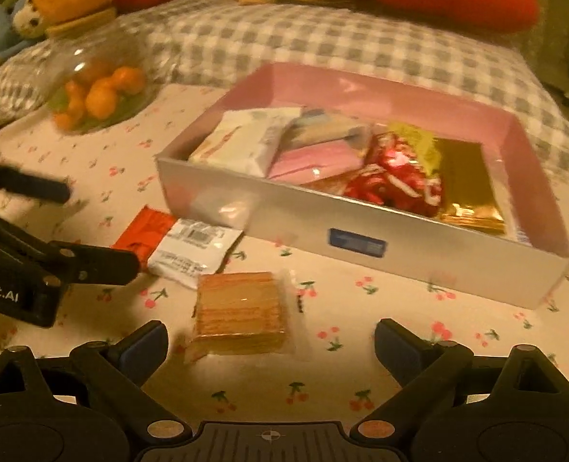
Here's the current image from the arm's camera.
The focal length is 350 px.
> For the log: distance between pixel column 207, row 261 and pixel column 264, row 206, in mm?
44 mm.
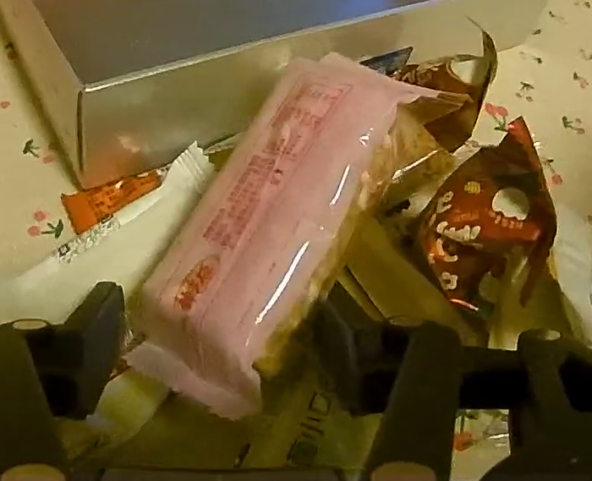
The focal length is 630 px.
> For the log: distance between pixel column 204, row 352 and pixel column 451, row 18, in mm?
184 mm.
